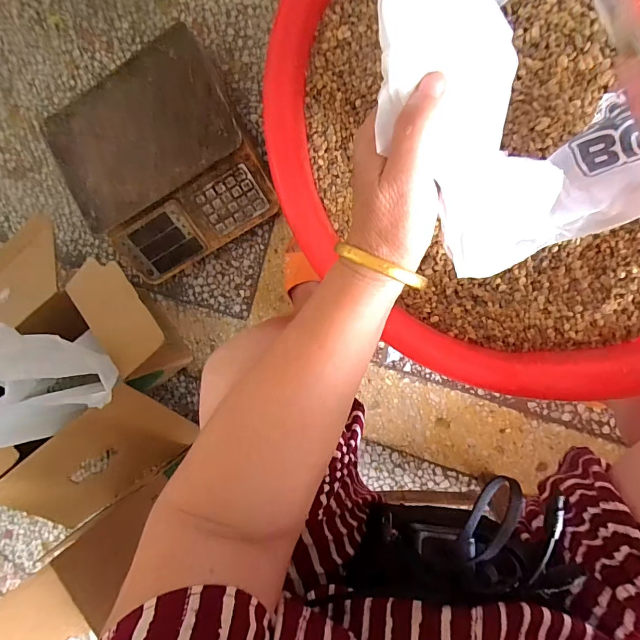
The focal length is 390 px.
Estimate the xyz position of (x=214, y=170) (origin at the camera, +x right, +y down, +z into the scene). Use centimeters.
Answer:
(-18.8, -26.6, 68.7)

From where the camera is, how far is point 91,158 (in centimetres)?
72.1

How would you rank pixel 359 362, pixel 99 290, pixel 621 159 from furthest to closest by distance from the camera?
pixel 99 290 → pixel 621 159 → pixel 359 362

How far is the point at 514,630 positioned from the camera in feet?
0.941

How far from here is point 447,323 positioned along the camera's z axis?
0.409 meters

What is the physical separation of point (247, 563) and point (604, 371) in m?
0.332

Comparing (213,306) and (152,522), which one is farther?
(213,306)

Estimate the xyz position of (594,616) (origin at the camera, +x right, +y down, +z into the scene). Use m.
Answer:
(0.229, 0.248, 0.323)

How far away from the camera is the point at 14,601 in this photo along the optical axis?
2.092 ft

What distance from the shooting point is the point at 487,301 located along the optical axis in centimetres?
42.0

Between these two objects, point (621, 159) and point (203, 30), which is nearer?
point (621, 159)

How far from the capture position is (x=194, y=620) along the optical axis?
20.2 cm

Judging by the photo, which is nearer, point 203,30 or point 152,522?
point 152,522

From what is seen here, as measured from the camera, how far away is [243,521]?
24.8 centimetres

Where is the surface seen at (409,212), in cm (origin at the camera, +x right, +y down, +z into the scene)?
(4.7, -5.6, 20.1)

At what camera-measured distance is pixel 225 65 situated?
0.765 m

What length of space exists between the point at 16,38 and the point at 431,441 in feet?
4.020

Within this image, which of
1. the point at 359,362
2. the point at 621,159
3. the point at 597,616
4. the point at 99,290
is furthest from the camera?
the point at 99,290

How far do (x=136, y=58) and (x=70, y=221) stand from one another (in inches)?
14.91

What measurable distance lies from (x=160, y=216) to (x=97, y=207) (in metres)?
0.116

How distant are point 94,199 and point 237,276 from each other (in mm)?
295

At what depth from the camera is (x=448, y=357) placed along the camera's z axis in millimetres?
370

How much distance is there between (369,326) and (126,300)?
46.0 cm
